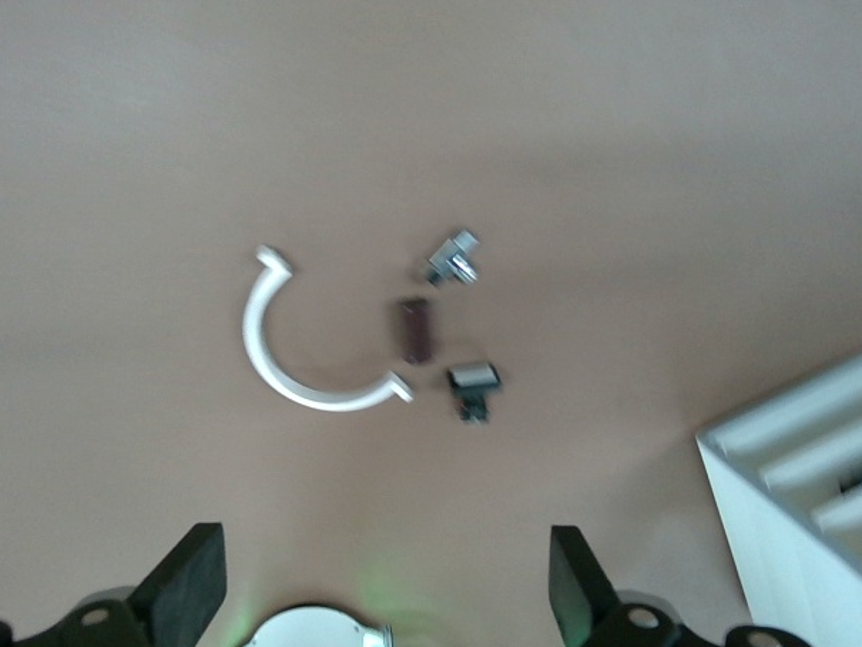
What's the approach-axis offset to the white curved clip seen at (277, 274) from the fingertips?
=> The white curved clip seen at (277, 274): 34.6 centimetres.
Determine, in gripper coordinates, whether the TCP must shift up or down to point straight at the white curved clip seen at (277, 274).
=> You'd move up.
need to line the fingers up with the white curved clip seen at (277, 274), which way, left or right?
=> Hmm, left.
